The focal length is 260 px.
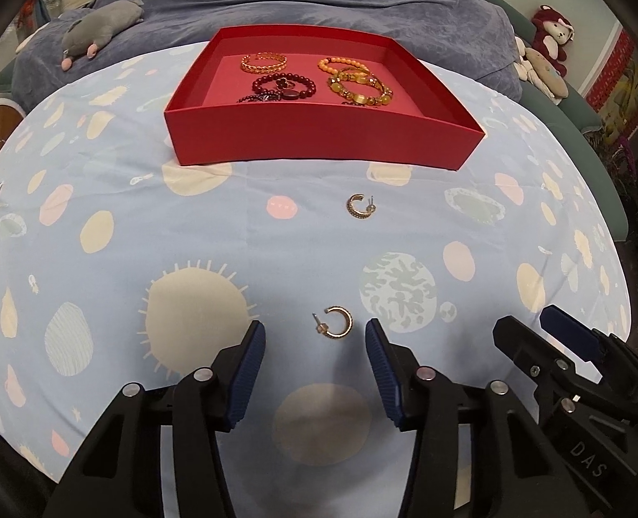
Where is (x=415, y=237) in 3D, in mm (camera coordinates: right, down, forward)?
(66, -15, 165)

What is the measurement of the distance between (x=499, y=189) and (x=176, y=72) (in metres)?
0.41

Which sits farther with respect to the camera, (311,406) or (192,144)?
(192,144)

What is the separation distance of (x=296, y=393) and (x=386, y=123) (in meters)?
0.17

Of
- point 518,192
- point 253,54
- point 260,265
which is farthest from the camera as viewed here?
point 253,54

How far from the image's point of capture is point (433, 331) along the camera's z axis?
0.456ft

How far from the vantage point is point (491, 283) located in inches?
6.31

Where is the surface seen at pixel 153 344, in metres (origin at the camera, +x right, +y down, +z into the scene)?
(-0.088, 0.046, 0.111)

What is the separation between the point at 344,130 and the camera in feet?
0.52

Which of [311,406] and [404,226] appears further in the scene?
[404,226]

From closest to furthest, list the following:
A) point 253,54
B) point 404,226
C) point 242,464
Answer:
point 242,464 < point 404,226 < point 253,54

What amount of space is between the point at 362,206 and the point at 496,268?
0.386 ft

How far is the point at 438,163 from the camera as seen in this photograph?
19.6 centimetres

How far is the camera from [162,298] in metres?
0.12

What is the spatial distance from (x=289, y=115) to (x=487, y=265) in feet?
0.58

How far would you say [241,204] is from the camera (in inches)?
6.13

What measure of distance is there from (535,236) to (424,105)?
18.6cm

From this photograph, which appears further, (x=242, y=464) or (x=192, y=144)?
(x=192, y=144)

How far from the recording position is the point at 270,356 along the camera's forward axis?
0.12 meters

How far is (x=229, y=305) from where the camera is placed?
5.06 inches

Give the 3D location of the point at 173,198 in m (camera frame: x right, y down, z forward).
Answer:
(-0.098, -0.041, 0.150)

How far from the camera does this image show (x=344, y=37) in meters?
0.26

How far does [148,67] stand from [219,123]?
307 millimetres
